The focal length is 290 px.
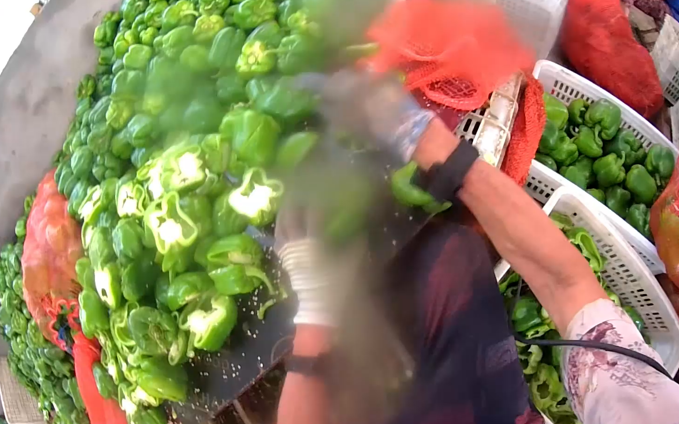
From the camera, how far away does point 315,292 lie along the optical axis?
0.352 metres

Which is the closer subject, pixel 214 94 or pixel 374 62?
pixel 374 62

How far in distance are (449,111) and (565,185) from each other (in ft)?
0.861

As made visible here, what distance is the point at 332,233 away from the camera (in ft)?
1.262

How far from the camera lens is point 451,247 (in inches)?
12.79

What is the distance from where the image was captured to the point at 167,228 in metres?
0.388

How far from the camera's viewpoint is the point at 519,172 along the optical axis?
436mm

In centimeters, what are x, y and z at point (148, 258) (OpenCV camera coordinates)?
(-34.6, 7.5, 42.8)

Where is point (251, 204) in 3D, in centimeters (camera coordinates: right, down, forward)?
(-13.6, -1.3, 43.0)

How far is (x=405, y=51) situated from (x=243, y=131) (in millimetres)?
300

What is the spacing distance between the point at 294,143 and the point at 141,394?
0.586m

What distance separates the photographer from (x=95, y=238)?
44.6 cm

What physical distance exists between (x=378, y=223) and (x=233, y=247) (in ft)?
0.678

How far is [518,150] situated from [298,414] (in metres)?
0.532

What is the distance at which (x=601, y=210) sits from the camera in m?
0.368

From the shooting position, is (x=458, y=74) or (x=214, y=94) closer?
(x=458, y=74)

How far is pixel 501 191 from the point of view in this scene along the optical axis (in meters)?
0.244

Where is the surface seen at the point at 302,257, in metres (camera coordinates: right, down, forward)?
(-0.045, 0.056, 0.351)

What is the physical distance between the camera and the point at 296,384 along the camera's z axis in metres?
0.283

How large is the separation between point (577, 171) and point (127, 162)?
1.132 m
